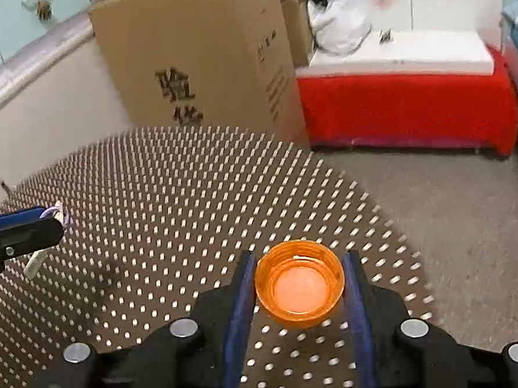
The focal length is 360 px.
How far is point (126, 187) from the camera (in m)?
0.34
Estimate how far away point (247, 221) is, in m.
0.28
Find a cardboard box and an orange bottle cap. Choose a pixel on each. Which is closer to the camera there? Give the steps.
Cardboard box: at (204, 45), depth: about 80.9 cm
Orange bottle cap: at (298, 291), depth: about 12.0 cm
Compare the depths: 12.0 < 80.9
Answer: orange bottle cap
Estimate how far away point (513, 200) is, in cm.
108.5
